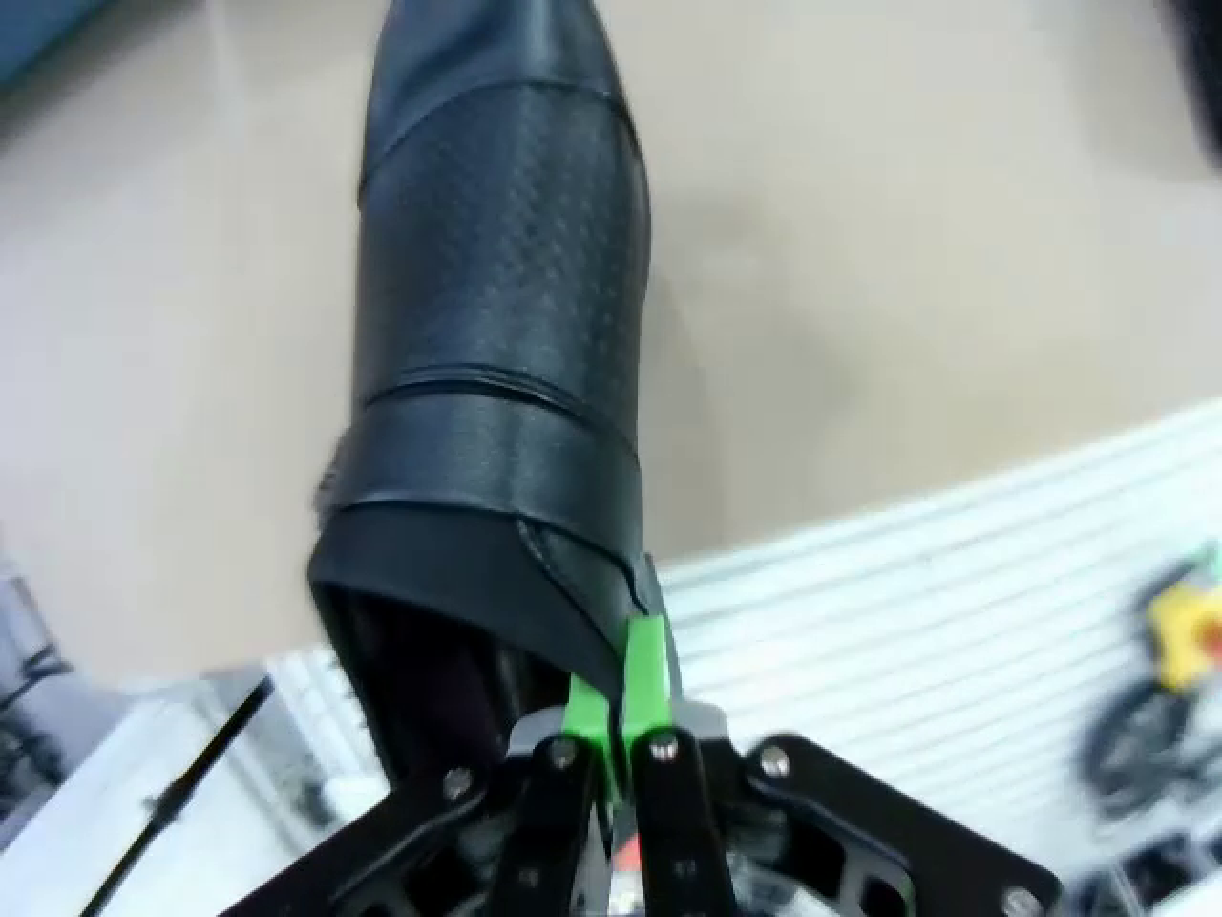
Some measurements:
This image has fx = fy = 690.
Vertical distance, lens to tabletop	29.7 centimeters
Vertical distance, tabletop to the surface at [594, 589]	18.4 centimeters
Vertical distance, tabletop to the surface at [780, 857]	22.3 centimeters
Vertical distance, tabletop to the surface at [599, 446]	16.7 centimeters
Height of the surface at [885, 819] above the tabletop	23.1 centimeters
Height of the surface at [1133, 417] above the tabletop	0.0 centimeters
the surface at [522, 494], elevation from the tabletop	18.3 centimeters
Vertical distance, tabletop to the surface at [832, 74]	0.0 centimeters
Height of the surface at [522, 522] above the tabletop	18.5 centimeters
